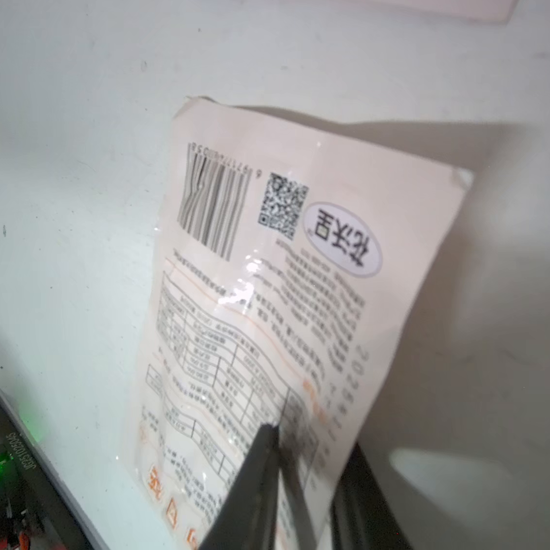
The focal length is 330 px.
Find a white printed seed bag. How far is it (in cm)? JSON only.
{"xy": [306, 219], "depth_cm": 8.5}
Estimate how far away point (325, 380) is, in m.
0.083
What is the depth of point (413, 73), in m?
0.074
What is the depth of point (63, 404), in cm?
20.7
